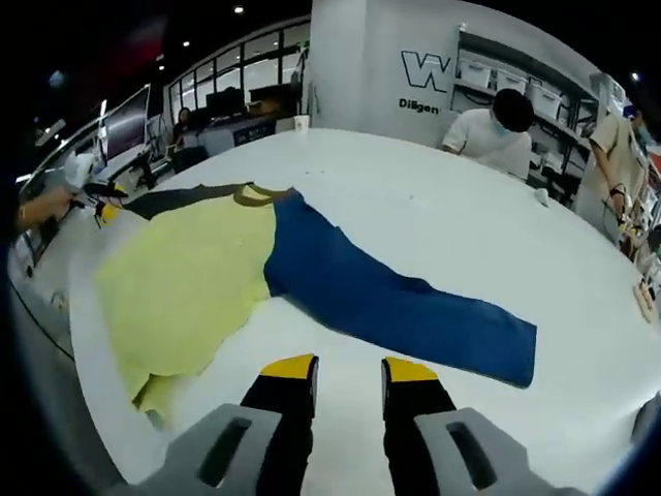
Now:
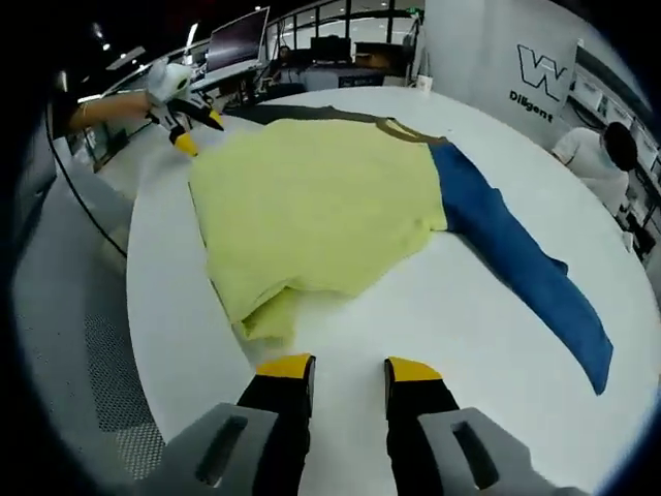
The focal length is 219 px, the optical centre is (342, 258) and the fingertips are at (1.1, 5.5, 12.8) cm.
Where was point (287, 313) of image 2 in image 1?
[162, 392]
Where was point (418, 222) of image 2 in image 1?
[243, 297]
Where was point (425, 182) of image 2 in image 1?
[255, 251]
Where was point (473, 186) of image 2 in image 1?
[311, 234]
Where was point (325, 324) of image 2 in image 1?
[186, 397]
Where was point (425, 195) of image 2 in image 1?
[250, 267]
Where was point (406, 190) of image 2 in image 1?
[240, 266]
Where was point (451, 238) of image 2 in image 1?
[276, 300]
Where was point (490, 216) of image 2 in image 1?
[322, 262]
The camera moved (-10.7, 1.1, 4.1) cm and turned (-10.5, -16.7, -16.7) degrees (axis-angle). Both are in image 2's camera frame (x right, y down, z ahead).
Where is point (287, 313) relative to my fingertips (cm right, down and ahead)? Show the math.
In image 1: (162, 392)
Lens distortion: too large to triangulate
Depth ≈ 13.5 cm
Right of the camera ≈ -3.5 cm
Down from the camera ≈ 3.6 cm
From the fingertips = (right, down, depth) - fingertips = (-3.5, 3.6, 13.5) - (1.1, 5.5, 12.8) = (-4.6, -1.9, 0.7) cm
Is that point where the fingertips would close? no
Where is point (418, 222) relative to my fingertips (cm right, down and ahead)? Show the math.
In image 1: (243, 297)
Lens distortion: too large to triangulate
Depth ≈ 18.3 cm
Right of the camera ≈ 6.8 cm
Down from the camera ≈ -3.1 cm
From the fingertips = (right, down, depth) - fingertips = (6.8, -3.1, 18.3) - (1.1, 5.5, 12.8) = (5.7, -8.6, 5.5) cm
Is that point where the fingertips would close? no
